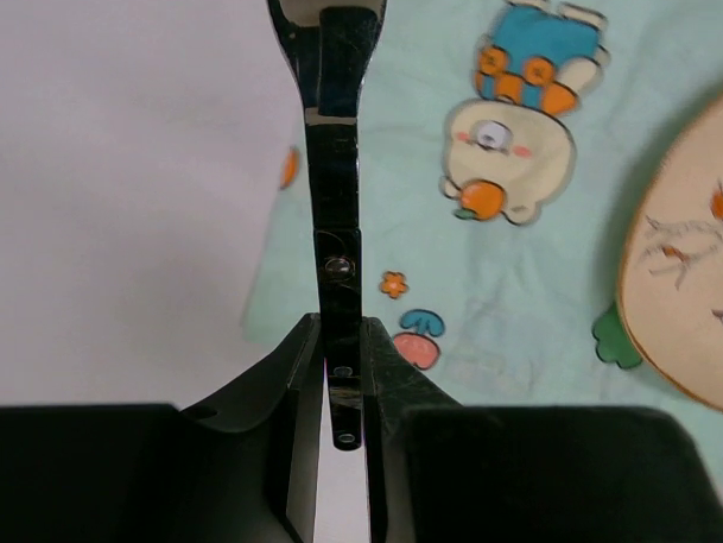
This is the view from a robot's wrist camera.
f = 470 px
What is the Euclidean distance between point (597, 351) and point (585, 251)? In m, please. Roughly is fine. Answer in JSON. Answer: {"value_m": 0.06}
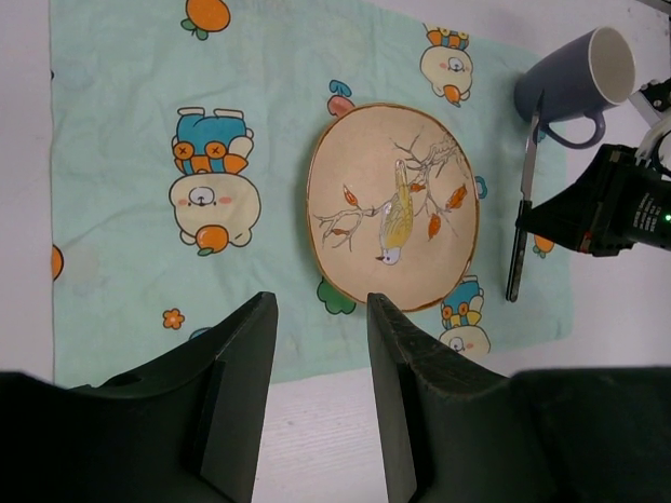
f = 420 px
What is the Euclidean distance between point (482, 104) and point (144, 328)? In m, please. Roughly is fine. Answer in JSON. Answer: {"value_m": 0.42}
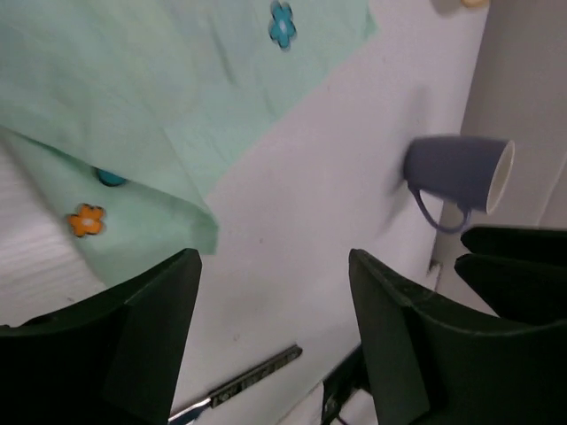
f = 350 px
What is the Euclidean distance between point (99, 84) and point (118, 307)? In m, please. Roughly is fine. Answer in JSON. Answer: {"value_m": 0.11}
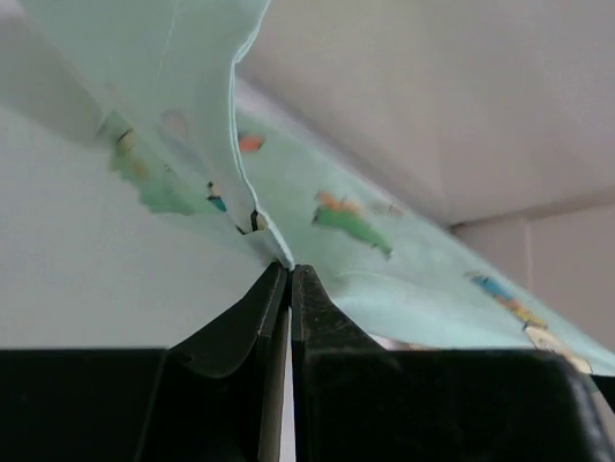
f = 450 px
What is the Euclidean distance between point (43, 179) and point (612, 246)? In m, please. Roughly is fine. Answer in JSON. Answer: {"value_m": 0.90}
